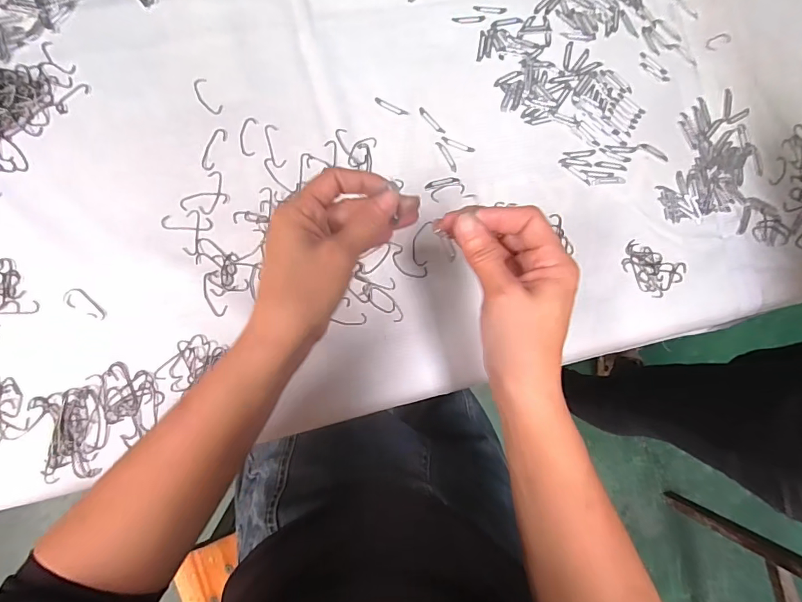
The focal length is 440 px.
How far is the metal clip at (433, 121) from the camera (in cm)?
43.0
